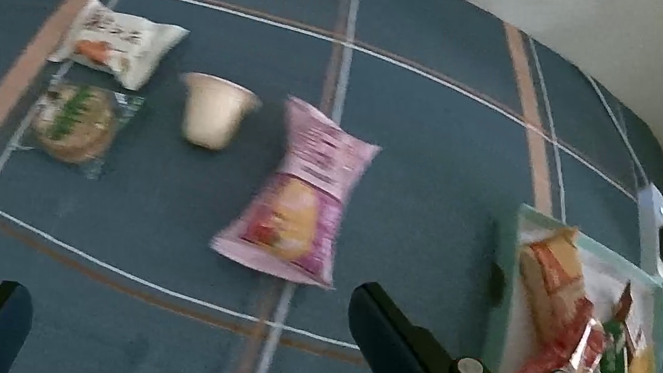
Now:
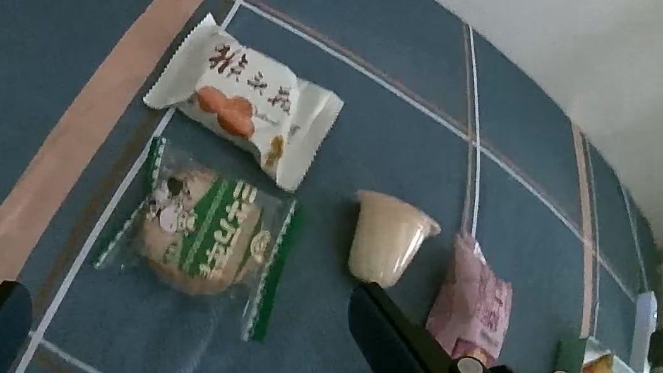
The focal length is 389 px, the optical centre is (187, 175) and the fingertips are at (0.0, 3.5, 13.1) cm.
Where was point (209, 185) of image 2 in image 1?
[75, 92]
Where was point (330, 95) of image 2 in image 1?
[177, 28]
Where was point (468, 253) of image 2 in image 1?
[298, 112]
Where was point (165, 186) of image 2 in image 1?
[47, 96]
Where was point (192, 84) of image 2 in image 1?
[73, 41]
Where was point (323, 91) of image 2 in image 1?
[172, 27]
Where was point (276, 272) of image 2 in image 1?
[120, 137]
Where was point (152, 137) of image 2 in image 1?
[54, 79]
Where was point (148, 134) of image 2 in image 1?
[51, 77]
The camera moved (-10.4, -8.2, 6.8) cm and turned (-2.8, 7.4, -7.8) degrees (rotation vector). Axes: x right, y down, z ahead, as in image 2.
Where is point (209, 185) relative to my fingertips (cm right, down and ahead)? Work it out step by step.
In image 1: (75, 92)
Lens distortion: small
Corrected for the turn = (75, 92) rotated by (2.8, -7.4, 7.8) degrees = (31, 49)
Shift in x = 31 - 209 = -178 px
Pixels from centre = 31 - 187 = -156 px
Depth = (focal length * move right - pixels from centre * move ahead) / shift = (389 * (-10.4) - (-156) * 6.8) / (-178) = (-4045.6 - (-1060.8)) / (-178) = -2984.8 / (-178) = 16.8 cm
Right of the camera = (x - centre x) * depth / focal length = (209 - 187) * 16.8 / 389 = 1.0 cm
Down from the camera = (y - centre y) * depth / focal length = (185 - 175) * 16.8 / 389 = 0.4 cm
From the fingertips = (right, down, depth) - fingertips = (1.0, 0.4, 16.8) - (0.0, 3.5, 13.1) = (1.0, -3.1, 3.7) cm
Would closing now pinch that exact spot? no
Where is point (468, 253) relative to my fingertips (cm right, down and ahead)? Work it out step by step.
In image 1: (298, 112)
Lens distortion: too large to triangulate
Estimated depth ≈ 16.0 cm
Right of the camera ≈ 14.6 cm
Down from the camera ≈ 4.0 cm
From the fingertips = (right, down, depth) - fingertips = (14.6, 4.0, 16.0) - (0.0, 3.5, 13.1) = (14.6, 0.5, 2.9) cm
Would closing now pinch that exact spot? no
